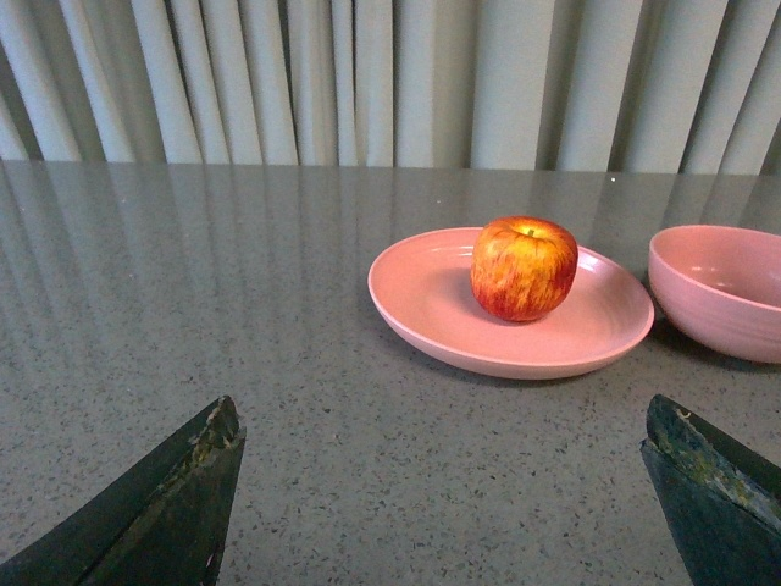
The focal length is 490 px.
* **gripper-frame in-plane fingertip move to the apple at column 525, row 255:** 2.9 inches to the right and 2.2 inches down
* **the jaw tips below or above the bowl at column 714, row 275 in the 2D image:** below
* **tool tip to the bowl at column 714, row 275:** 14.3 inches
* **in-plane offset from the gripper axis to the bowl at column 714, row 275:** 9.5 inches to the right and 3.9 inches down
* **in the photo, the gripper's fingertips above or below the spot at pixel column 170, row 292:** below
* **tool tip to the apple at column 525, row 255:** 8.5 inches
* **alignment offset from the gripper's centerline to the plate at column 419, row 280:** 0.6 inches to the right and 4.3 inches down
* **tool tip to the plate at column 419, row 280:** 11.2 inches
